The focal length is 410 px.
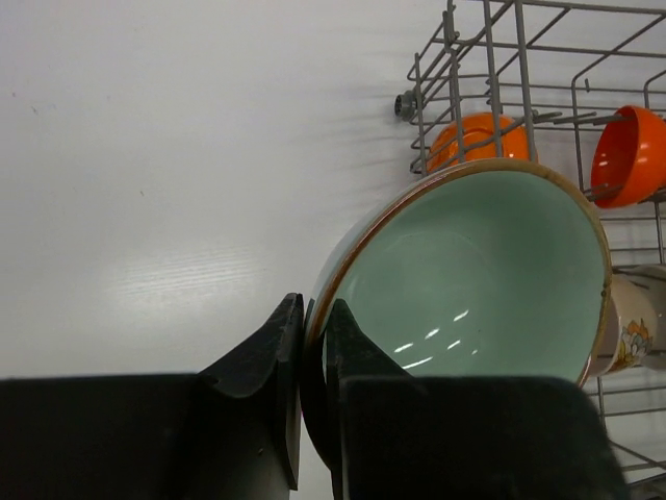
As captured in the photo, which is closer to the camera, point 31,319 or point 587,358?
point 587,358

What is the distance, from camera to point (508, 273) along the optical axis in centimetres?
16.6

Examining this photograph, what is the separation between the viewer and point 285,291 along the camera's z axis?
463mm

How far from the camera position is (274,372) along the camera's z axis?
0.254 ft

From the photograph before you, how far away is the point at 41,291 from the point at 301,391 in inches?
17.19

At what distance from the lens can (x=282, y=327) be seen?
106 mm

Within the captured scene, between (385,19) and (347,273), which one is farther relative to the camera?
(385,19)

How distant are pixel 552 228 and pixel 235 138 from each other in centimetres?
39.5

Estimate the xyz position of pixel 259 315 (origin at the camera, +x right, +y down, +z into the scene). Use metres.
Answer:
(-0.085, 0.066, 0.456)

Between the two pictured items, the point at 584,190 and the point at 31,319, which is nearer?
the point at 31,319

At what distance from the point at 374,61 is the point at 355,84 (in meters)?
0.040

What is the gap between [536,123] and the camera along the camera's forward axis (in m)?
0.518

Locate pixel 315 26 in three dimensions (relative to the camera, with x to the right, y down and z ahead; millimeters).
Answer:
(-24, -280, 494)

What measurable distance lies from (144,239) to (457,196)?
0.392m

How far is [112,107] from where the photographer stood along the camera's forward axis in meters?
0.446

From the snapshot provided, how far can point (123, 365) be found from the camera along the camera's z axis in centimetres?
42.8

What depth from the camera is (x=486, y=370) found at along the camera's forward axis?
0.174 metres

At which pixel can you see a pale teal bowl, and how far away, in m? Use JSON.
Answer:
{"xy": [479, 272], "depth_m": 0.169}
